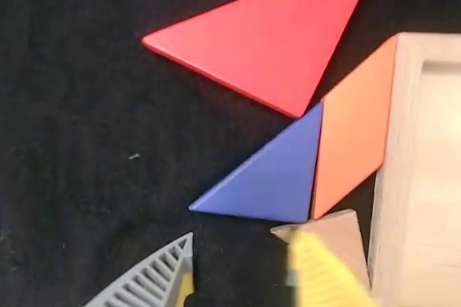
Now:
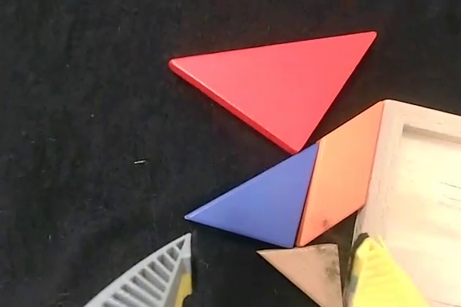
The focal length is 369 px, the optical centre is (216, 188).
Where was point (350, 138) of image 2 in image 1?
[360, 89]
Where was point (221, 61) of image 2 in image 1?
[198, 28]
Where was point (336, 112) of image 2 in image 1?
[342, 60]
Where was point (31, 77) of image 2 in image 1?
[5, 88]
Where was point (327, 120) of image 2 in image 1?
[332, 70]
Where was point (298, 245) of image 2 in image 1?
[312, 218]
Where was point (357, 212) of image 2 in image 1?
[376, 172]
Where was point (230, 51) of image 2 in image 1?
[207, 14]
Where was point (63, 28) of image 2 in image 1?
[24, 26]
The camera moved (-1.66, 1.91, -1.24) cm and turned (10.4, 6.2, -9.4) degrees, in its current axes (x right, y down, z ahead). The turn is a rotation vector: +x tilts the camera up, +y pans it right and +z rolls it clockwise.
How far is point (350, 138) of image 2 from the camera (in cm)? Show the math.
In image 1: (360, 89)
Lens distortion: small
Corrected for the turn = (360, 89) rotated by (-10.4, -6.2, 9.4) degrees = (321, 180)
Shift in y = 180 - 138 = 42 px
Pixels from centre = 180 - 188 = -8 px
Depth = (focal length · move down - pixels from centre · move ahead) / shift = (369 · 1.91 - (-8) · (-1.24)) / 42 = (704.79 - 9.92) / 42 = 694.87 / 42 = 16.5 cm
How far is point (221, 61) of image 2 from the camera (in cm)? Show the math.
In image 1: (198, 28)
Lens distortion: small
Corrected for the turn = (198, 28) rotated by (-10.4, -6.2, 9.4) degrees = (180, 98)
Shift in x = 180 - 221 = -41 px
Pixels from centre = 180 - 216 = -36 px
Depth = (focal length · move right - pixels from centre · move ahead) / shift = (369 · (-1.66) - (-36) · (-1.24)) / (-41) = (-612.54 - 44.64) / (-41) = -657.18 / (-41) = 16.0 cm
